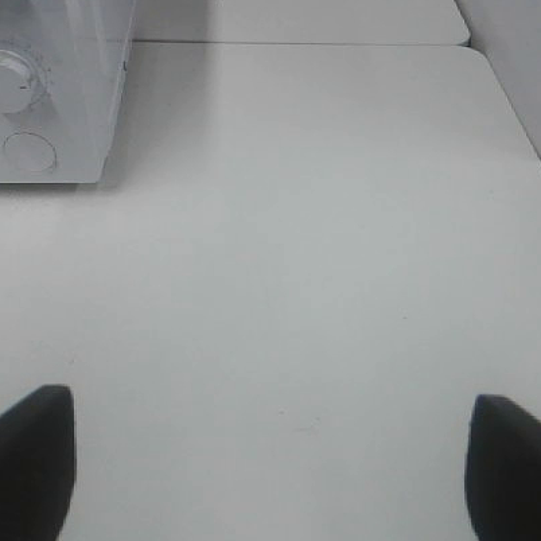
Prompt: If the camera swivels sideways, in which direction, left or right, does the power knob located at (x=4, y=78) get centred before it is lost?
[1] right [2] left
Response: 2

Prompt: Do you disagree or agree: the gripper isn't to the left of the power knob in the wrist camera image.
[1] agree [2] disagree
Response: 1

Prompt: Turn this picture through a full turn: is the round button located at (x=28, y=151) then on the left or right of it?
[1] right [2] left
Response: 2

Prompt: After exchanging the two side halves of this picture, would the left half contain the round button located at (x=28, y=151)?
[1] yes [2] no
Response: 2

